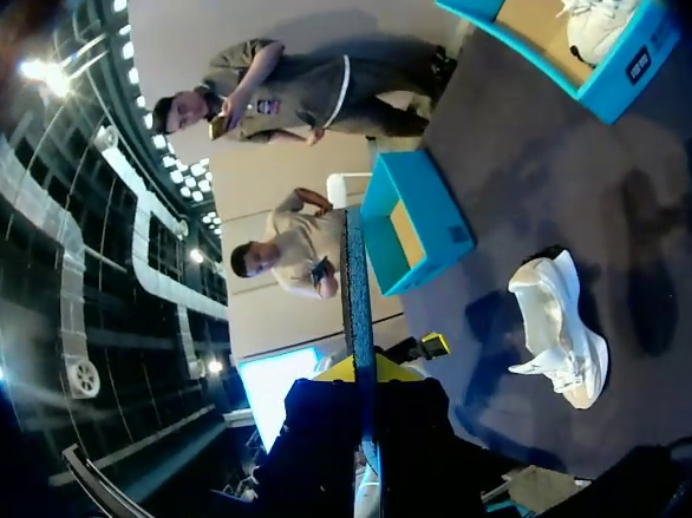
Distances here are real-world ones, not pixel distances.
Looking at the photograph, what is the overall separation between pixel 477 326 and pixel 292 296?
1887mm

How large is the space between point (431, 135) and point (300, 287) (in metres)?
1.009

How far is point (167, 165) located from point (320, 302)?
4595 millimetres

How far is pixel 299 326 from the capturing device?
204.7 cm

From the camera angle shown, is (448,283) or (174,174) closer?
(448,283)

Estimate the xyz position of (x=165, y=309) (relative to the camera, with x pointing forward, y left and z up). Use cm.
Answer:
(421.6, 387.5, -104.0)

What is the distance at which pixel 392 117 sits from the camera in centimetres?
119.4

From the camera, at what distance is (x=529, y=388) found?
1.282ft

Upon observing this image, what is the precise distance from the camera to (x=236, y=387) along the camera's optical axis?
5.481 meters

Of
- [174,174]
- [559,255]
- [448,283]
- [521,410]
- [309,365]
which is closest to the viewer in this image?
[559,255]

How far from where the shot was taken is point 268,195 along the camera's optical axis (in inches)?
101.11

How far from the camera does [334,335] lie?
2.008 m

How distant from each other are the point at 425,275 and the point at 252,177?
238.6 cm

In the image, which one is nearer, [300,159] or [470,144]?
[470,144]

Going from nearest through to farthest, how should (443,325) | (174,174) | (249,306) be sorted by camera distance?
(443,325), (249,306), (174,174)

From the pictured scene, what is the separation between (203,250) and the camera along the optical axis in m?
5.587

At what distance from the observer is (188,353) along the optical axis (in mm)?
4594

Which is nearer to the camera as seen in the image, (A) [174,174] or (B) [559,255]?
(B) [559,255]

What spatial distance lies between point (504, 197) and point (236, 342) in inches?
83.79

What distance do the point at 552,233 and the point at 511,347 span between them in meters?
0.285

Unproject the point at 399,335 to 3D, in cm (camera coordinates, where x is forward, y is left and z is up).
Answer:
(206.6, -46.3, -67.2)

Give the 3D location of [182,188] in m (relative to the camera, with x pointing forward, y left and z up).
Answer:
(4.650, 3.781, 1.620)

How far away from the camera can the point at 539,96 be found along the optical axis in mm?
246
